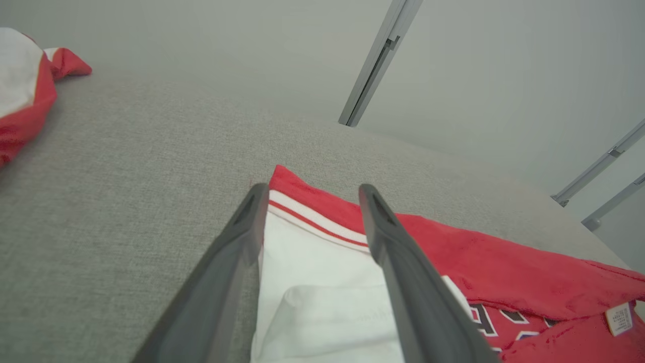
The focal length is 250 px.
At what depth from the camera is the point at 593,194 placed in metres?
1.026

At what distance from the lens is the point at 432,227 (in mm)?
243

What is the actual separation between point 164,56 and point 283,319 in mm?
653

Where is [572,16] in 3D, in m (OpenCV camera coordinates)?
(0.663, -0.415, 0.615)

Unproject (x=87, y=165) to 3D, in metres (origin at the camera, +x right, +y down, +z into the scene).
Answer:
(-0.174, -0.005, 0.177)

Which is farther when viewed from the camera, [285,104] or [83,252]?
[285,104]

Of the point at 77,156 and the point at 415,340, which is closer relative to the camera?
the point at 415,340

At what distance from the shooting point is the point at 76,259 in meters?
0.131

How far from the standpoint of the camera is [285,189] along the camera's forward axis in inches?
8.36

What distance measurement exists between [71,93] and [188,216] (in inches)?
8.07

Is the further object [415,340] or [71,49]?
[71,49]

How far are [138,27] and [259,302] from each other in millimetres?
655

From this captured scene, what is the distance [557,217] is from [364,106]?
499mm

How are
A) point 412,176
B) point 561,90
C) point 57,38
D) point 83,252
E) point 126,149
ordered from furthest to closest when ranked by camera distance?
point 561,90 > point 57,38 > point 412,176 > point 126,149 > point 83,252

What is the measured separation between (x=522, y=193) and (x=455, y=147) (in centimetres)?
41.6

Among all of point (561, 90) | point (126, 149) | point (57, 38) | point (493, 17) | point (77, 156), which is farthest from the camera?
point (561, 90)

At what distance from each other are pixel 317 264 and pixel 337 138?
21.7 centimetres

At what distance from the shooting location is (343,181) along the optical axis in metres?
0.271

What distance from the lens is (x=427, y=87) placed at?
70.2 centimetres

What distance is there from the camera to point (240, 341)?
12.9cm

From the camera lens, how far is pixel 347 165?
0.991 ft

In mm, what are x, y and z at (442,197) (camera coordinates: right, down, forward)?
(156, 33, 321)

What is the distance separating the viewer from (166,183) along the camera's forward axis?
0.189m
